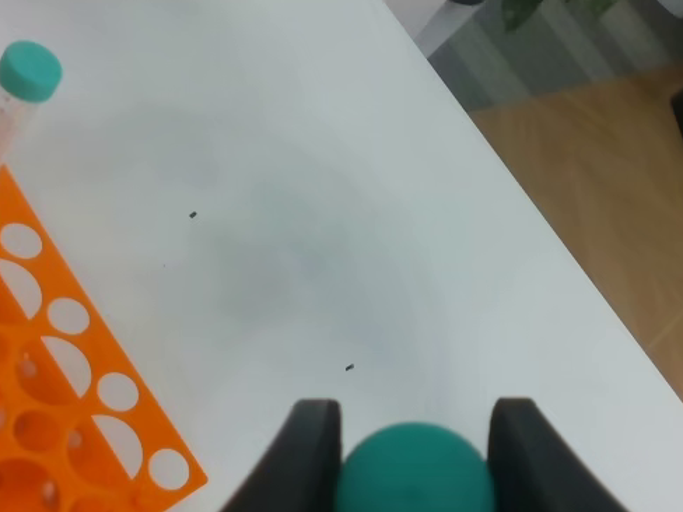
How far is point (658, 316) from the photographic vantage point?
2.198m

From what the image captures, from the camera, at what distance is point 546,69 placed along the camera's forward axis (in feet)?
8.799

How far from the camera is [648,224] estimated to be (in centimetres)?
247.7

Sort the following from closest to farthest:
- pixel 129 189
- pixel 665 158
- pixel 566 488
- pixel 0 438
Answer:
pixel 566 488, pixel 0 438, pixel 129 189, pixel 665 158

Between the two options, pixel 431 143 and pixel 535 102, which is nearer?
pixel 431 143

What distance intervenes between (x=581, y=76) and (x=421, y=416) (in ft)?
8.332

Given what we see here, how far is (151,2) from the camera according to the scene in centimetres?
55.4

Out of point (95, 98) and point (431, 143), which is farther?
point (431, 143)

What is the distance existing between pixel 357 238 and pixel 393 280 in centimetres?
3.5

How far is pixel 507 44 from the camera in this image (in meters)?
2.604

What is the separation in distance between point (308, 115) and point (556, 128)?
202.2 centimetres

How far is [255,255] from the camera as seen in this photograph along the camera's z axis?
18.91 inches

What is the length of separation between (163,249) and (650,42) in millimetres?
3417

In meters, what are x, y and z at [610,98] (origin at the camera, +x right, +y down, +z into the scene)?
(0.914, -0.535, 2.857)

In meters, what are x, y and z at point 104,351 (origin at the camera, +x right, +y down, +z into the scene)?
(-0.096, 0.039, 0.352)

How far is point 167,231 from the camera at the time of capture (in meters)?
0.453

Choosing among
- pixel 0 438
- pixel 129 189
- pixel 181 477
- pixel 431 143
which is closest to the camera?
pixel 0 438

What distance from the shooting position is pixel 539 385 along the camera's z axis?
22.28 inches

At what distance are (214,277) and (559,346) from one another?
274mm

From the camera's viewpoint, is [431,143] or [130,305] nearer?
[130,305]

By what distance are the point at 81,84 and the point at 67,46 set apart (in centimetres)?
2.8

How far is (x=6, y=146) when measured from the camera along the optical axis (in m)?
0.332

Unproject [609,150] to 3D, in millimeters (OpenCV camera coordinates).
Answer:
(831, -328, 2611)
